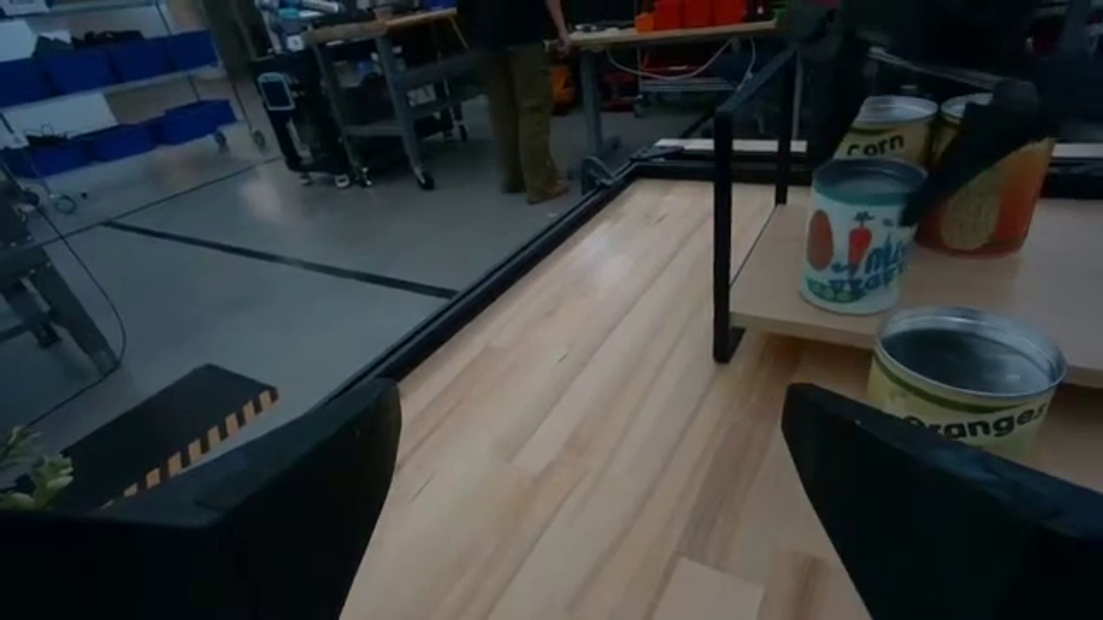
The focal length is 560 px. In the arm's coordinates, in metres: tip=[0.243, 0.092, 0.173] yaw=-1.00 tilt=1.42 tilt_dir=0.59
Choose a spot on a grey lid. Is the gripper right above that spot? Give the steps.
Grey lid: at (886, 111)
Where the gripper would land: below the picture
Offset right in the picture ≈ 0.223 m
Offset up in the picture ≈ 0.330 m
Picture right, in the arm's axes = (cos(yaw), sin(yaw)) = (cos(-1.00), sin(-1.00)) = (0.540, -0.841)
Picture up, in the arm's axes = (-sin(yaw), cos(yaw)) = (0.841, 0.540)
Move = offset right × picture right + offset up × picture up = 0.223 × (0.540, -0.841) + 0.330 × (0.841, 0.540) = (0.398, -0.009) m
Goal = tip + move = (0.243, 0.092) + (0.398, -0.009) = (0.641, 0.083) m
Distance to move = √(0.398² + (-0.009)²) = 0.398 m
Lined up (within 0.02 m)? 0.398 ≥ 0.02, so no
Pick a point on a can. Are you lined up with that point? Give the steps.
Can: at (967, 372)
Where the gripper would land: below the picture
Offset right in the picture ≈ 0.154 m
Offset up in the picture ≈ 0.108 m
Picture right, in the arm's axes = (cos(yaw), sin(yaw)) = (cos(-1.00), sin(-1.00)) = (0.540, -0.841)
Picture up, in the arm's axes = (-sin(yaw), cos(yaw)) = (0.841, 0.540)
Move = offset right × picture right + offset up × picture up = 0.154 × (0.540, -0.841) + 0.108 × (0.841, 0.540) = (0.174, -0.071) m
Goal = tip + move = (0.243, 0.092) + (0.174, -0.071) = (0.417, 0.021) m
Distance to move = √(0.174² + (-0.071)²) = 0.188 m
Lined up (within 0.02 m)? 0.188 ≥ 0.02, so no
